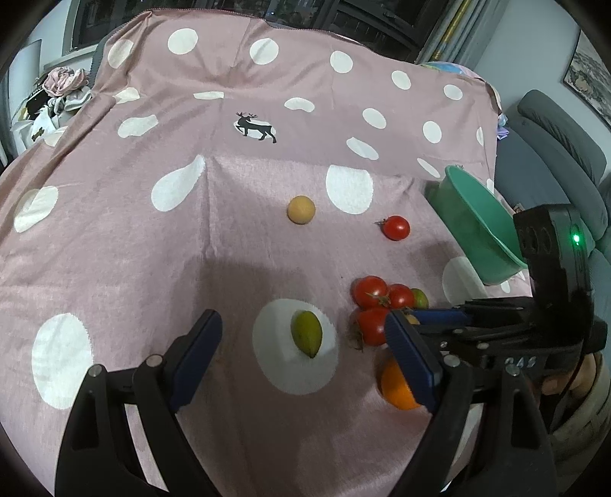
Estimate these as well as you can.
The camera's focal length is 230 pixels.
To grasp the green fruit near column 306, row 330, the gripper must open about 2 cm.
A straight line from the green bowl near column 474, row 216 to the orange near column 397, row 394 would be 22 cm long.
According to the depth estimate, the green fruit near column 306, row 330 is 15 cm from the camera.
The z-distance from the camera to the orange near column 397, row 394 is 12 cm.
